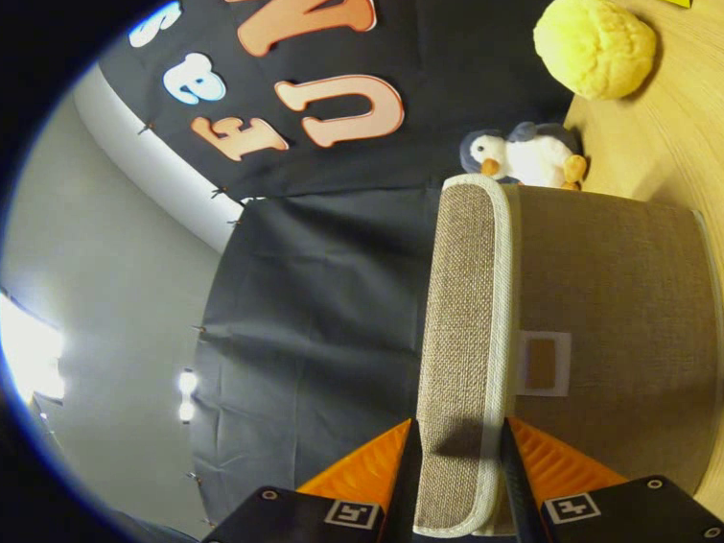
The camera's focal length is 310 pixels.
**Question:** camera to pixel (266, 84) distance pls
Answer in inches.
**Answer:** 26.2 in

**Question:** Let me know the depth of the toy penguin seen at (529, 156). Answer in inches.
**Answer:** 16.4 in

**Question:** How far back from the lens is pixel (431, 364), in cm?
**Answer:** 13.0 cm

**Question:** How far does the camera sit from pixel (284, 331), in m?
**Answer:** 1.038 m

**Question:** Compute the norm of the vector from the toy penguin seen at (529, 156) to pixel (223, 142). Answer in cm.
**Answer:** 102.9 cm

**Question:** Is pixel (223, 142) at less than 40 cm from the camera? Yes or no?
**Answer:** No

